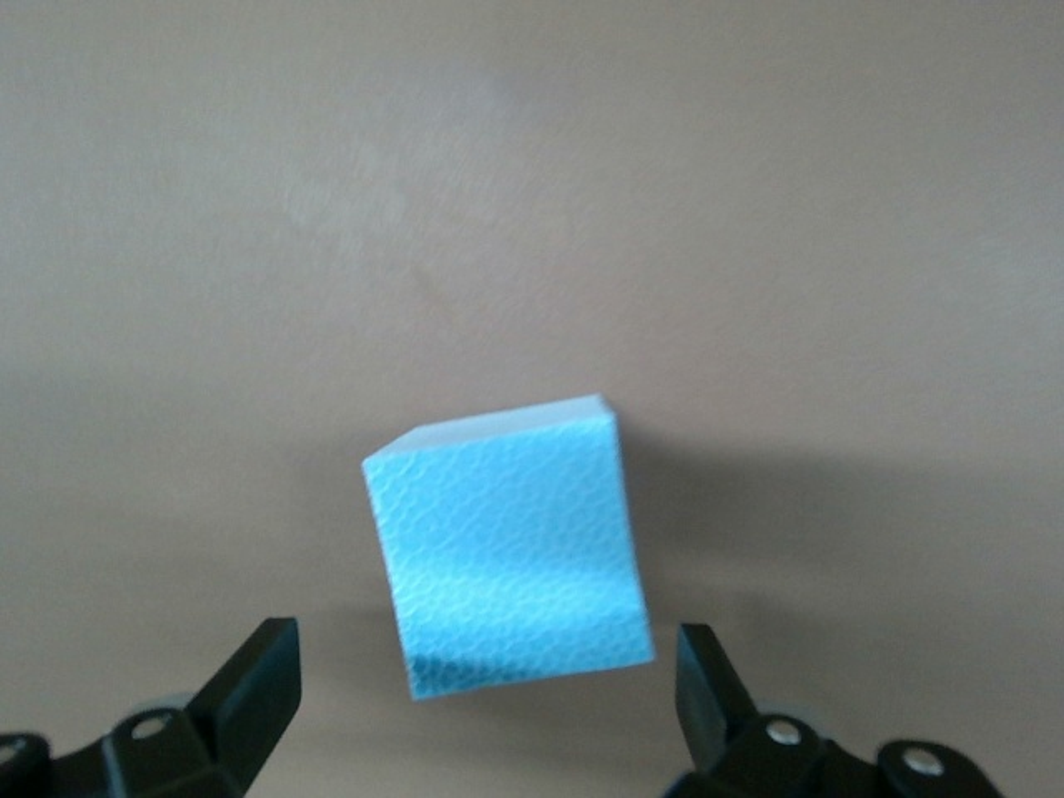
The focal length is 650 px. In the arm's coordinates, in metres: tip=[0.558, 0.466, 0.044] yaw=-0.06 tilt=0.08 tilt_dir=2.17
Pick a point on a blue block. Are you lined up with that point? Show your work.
Blue block: at (507, 549)
Spot straight below the gripper: (493, 635)
Offset right in the picture ≈ 0.005 m
Offset up in the picture ≈ 0.026 m
Picture right, in the arm's axes = (cos(yaw), sin(yaw)) = (cos(-0.06), sin(-0.06)) = (0.998, -0.060)
Picture up, in the arm's axes = (-sin(yaw), cos(yaw)) = (0.060, 0.998)
Move = offset right × picture right + offset up × picture up = 0.005 × (0.998, -0.060) + 0.026 × (0.060, 0.998) = (0.007, 0.026) m
New position = tip + move = (0.558, 0.466) + (0.007, 0.026) = (0.565, 0.492) m
Length of the move = √(0.007² + 0.026²) = 0.027 m
Lined up (within 0.02 m)? 0.027 ≥ 0.02, so no
